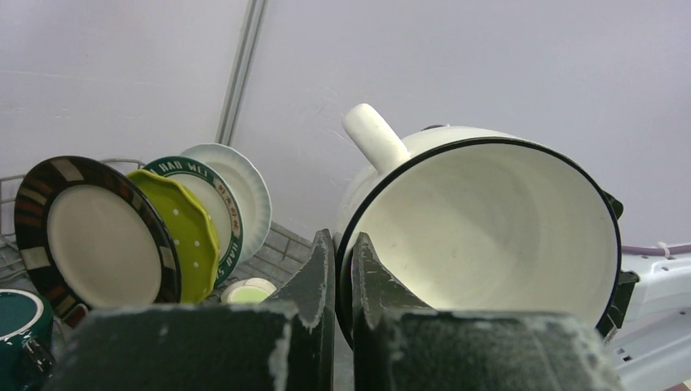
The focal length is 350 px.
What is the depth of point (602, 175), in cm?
61.7
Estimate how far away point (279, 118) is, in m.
0.82
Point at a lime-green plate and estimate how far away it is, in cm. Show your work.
Location: (178, 207)
Edge pixels: (159, 176), (209, 292)
Size in the image = sqrt((209 - 159)^2 + (292 - 176)^2) = 126 px
True size ≈ 15.3 cm
Depth = focal length * true size / size in the image = 350 * 15.3 / 126 = 42.5 cm
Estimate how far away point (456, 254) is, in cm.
16.3
